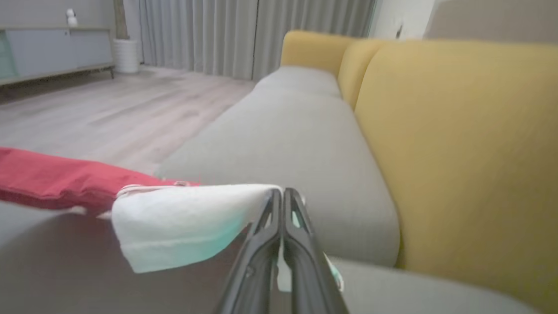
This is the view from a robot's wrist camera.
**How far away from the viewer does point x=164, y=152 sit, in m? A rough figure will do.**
1.35 m

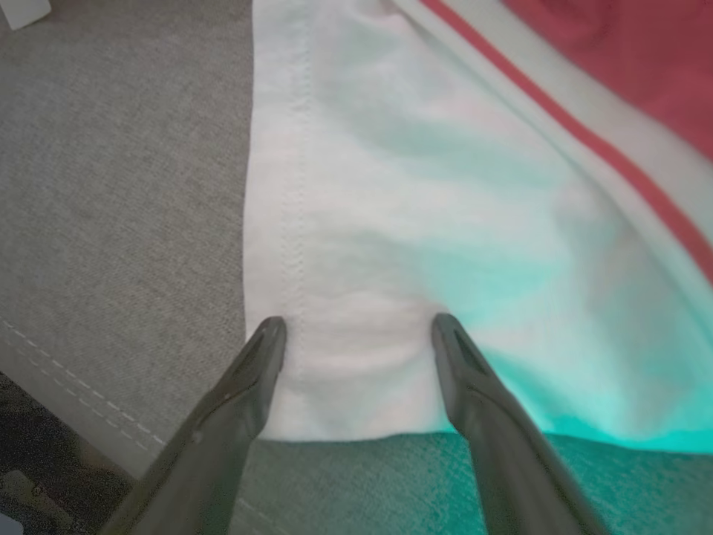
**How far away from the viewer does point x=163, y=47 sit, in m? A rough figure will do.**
0.13 m

